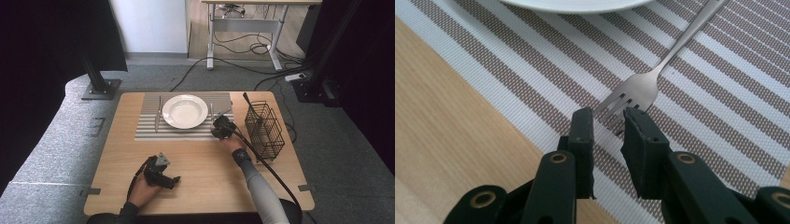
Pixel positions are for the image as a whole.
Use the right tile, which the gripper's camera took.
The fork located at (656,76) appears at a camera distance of 6in.
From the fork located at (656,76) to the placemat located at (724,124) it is 2in.
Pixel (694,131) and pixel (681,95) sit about 1in from each other.
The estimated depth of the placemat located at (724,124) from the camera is 6in.
